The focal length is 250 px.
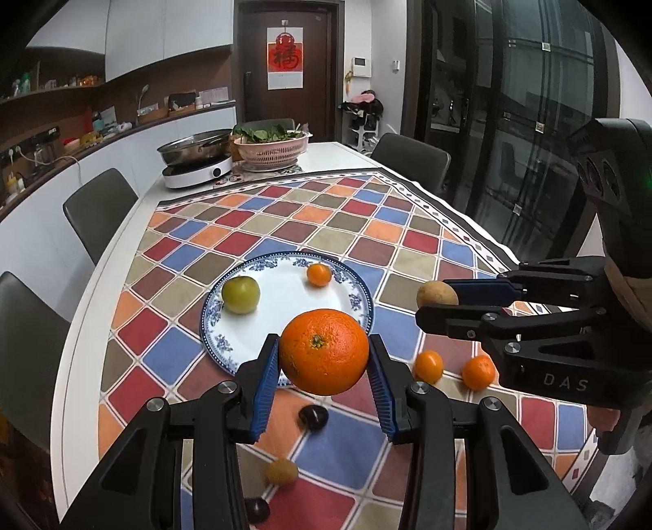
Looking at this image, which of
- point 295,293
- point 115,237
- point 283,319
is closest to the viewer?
point 283,319

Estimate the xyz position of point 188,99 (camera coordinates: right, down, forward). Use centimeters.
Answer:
(-105.3, -139.6, 138.5)

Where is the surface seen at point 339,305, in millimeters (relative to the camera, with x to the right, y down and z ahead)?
(21, 36, 320)

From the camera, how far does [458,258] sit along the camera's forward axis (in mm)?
409

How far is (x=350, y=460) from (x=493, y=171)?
5.183ft

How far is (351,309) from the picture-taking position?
1.014 ft

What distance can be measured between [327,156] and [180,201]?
57.6 cm

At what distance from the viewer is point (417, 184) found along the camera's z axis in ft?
2.199

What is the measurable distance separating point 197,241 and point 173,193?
0.366 m

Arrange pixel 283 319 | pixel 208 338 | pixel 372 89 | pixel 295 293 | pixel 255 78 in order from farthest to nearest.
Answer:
pixel 372 89 → pixel 255 78 → pixel 295 293 → pixel 283 319 → pixel 208 338

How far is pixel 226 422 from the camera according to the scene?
63 millimetres

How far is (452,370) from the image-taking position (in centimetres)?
24.7

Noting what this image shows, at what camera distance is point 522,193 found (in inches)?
38.77

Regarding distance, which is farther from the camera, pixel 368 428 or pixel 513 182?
pixel 513 182

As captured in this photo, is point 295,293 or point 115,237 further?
point 115,237

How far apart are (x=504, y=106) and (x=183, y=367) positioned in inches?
67.32

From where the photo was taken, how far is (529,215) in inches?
38.58

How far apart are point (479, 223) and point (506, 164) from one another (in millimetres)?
448

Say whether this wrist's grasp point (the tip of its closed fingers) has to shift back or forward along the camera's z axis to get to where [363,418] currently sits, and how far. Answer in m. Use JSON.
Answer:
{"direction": "forward", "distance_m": 0.084}

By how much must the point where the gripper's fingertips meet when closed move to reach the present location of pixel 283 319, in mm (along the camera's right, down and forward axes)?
(-48, 17, 173)

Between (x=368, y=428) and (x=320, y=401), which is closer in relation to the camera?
(x=368, y=428)

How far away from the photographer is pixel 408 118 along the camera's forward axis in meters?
1.585

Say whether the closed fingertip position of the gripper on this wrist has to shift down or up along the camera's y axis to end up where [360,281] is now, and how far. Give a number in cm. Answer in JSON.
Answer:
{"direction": "up", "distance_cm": 2.9}

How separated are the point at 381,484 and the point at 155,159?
2.108 m

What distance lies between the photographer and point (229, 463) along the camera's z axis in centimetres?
4.7

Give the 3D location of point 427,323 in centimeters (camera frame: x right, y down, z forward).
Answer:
(6.0, 2.6, 13.3)

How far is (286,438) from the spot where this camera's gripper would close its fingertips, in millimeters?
138
